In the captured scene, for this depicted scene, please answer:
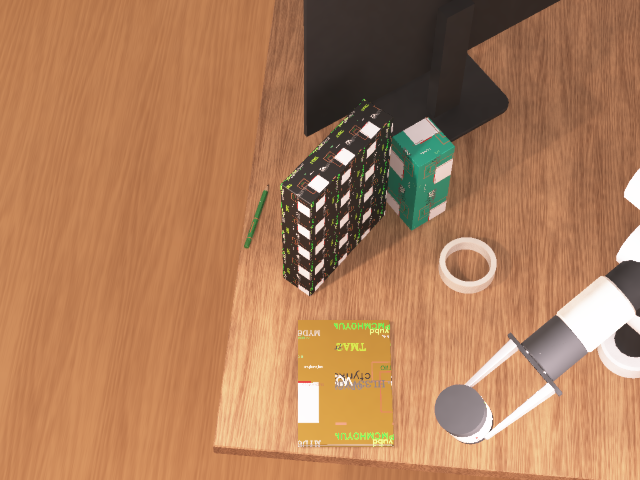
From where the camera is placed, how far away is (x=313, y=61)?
2.17 meters

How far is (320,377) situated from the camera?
2.22 meters

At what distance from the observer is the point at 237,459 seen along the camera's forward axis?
3024 mm

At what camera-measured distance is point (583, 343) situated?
1768mm

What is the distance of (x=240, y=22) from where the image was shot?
3.65m

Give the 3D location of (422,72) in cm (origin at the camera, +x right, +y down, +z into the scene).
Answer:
(17.4, -28.5, 239.4)

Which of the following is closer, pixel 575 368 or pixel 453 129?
pixel 575 368

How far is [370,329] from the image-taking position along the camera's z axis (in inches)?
89.14

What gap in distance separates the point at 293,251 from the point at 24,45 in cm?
164.4

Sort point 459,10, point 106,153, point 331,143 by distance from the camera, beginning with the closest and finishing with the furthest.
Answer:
point 331,143 < point 459,10 < point 106,153

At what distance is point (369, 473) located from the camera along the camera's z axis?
3.01 m

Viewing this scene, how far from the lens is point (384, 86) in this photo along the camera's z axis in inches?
92.69

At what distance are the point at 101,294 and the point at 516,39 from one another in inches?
46.62

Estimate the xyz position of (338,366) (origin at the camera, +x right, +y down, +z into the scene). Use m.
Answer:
(0.029, 0.200, 2.229)

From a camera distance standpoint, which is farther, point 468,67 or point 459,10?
point 468,67

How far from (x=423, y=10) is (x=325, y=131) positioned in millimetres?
330

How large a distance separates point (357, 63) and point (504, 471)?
0.68m

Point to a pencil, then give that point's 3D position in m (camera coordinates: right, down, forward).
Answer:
(256,218), at (-0.107, -0.036, 2.374)
